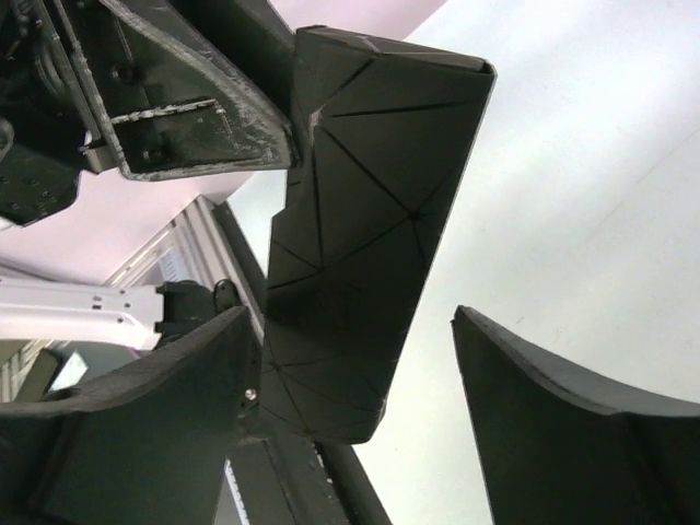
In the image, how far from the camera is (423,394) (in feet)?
1.555

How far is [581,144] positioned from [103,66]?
0.495 meters

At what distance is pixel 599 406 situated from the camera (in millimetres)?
64

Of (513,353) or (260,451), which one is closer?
(513,353)

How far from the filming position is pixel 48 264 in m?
0.743

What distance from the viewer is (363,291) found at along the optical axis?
13.7 cm

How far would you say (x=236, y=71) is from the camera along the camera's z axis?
135 mm

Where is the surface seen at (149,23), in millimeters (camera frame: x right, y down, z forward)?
(-65, -77, 134)

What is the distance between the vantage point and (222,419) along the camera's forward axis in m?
0.117

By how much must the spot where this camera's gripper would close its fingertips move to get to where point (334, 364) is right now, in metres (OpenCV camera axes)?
(-0.006, 0.019, 0.006)

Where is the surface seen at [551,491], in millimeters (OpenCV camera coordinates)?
(35, 41, 76)

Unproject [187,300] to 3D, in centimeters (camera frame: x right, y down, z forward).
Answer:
(-20.1, 4.2, 51.1)

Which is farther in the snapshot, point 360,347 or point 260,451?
point 260,451

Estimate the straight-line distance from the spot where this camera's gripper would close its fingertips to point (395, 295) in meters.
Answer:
0.020

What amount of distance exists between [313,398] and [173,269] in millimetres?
651

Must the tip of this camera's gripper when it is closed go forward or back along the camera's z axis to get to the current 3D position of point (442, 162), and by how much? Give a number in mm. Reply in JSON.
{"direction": "back", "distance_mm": 35}

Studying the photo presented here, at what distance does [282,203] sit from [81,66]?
1.728 ft

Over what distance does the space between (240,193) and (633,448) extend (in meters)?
0.741

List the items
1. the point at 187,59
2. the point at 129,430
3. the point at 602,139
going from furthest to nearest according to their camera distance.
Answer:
the point at 602,139, the point at 187,59, the point at 129,430

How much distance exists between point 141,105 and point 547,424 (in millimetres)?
171

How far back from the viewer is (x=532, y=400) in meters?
0.084

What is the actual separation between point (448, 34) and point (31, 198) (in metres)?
0.611

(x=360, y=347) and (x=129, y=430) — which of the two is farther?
(x=360, y=347)

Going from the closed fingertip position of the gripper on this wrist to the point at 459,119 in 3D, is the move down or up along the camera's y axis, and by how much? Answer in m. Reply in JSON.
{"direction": "up", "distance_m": 0.054}

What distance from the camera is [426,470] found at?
444mm

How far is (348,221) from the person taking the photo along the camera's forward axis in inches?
4.96

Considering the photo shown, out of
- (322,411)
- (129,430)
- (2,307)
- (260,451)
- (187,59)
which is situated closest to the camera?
(129,430)
